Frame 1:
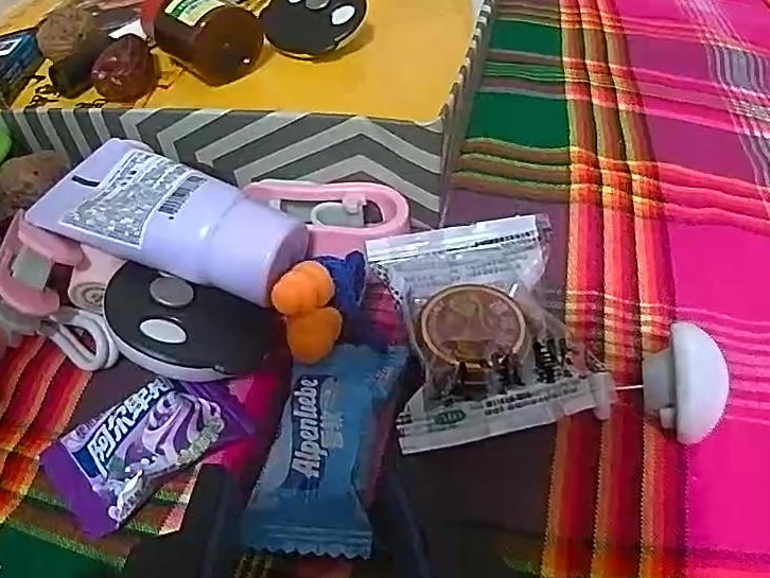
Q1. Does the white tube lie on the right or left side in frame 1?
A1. left

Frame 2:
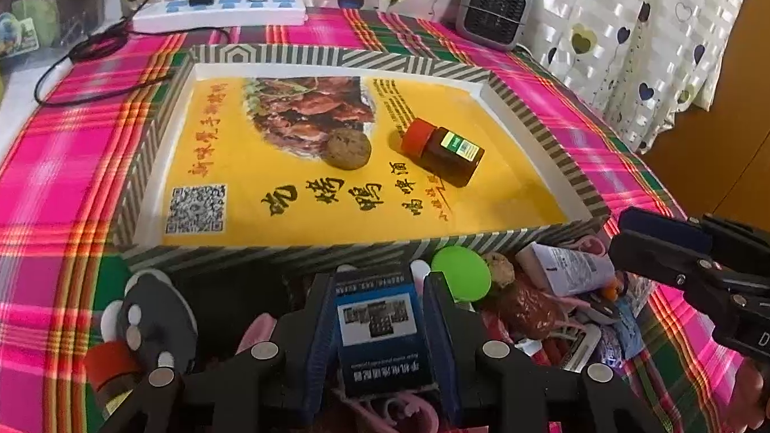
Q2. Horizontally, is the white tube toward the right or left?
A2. right

